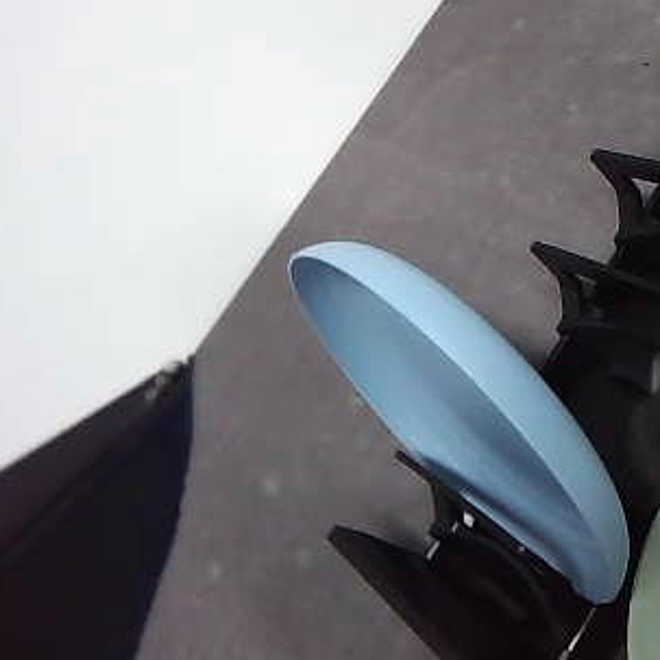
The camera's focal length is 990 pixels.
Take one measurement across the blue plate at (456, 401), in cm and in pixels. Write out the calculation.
True size ~ 18.0 cm
Edges: (311, 249), (626, 564)
Size in pixels = sqrt((626 - 311)**2 + (564 - 249)**2) = 445 px
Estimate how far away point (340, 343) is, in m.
0.52
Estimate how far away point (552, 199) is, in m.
0.65
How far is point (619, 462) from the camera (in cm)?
48.0
